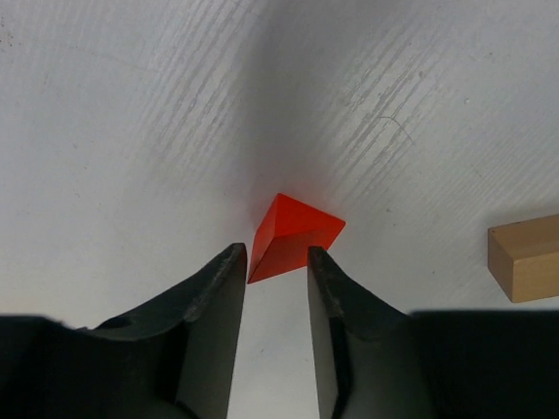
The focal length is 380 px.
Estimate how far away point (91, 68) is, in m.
0.137
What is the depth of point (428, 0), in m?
0.127
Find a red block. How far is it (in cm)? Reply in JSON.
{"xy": [293, 227], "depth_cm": 15.0}
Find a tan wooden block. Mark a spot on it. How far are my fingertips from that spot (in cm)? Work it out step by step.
Where the fingertips would meet: at (276, 253), depth ≈ 14.9 cm
Tan wooden block: at (551, 256), depth ≈ 15.2 cm
Ahead = object depth − fingertip depth = 15.2 − 14.9 = 0.3 cm
Right of the fingertips ≈ 11.1 cm
Down from the fingertips ≈ 0.2 cm
Total distance = √(ahead² + right² + down²) = √(0.3² + 11.1² + 0.2²) = 11.1 cm
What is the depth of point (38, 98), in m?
0.143
